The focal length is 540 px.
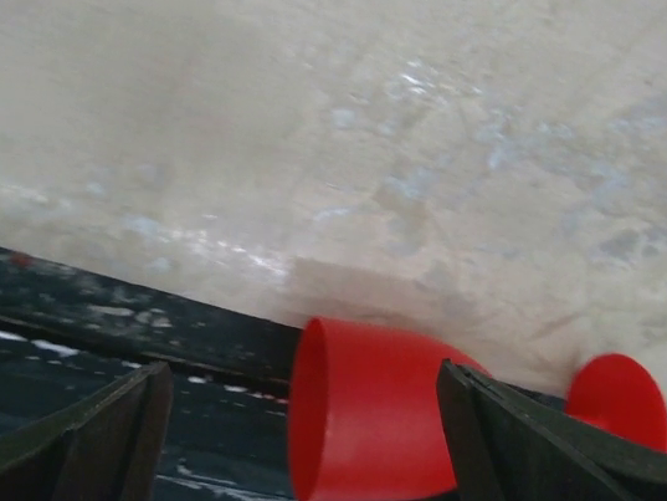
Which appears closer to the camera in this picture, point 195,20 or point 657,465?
point 657,465

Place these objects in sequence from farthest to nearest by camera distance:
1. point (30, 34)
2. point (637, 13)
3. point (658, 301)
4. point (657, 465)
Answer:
point (658, 301)
point (637, 13)
point (30, 34)
point (657, 465)

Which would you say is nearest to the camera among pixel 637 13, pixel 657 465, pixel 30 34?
pixel 657 465

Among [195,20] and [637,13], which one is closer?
[195,20]

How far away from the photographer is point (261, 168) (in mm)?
244

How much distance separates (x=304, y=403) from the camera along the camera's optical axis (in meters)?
0.273

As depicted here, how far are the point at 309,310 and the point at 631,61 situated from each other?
0.633ft

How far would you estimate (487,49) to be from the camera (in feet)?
0.806

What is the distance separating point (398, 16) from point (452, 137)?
59 millimetres

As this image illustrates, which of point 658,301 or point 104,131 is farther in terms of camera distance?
point 658,301

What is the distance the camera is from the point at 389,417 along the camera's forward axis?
21.4 cm

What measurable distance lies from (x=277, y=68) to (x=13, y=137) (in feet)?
0.376

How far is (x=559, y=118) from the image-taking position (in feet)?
0.862

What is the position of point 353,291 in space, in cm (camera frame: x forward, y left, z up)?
(27.2, -1.0, -2.1)

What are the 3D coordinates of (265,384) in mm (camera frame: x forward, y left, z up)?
(284, 37, -72)

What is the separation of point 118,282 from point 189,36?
0.115 m

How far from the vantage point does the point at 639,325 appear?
1.023 ft

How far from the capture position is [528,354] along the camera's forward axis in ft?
1.000

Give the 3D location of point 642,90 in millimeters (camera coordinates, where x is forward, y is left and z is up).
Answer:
(266, -148, 77)

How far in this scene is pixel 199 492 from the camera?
0.945ft

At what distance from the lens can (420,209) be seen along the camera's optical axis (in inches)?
10.42

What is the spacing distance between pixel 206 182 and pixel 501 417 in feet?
0.576

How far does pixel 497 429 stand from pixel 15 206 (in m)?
0.218
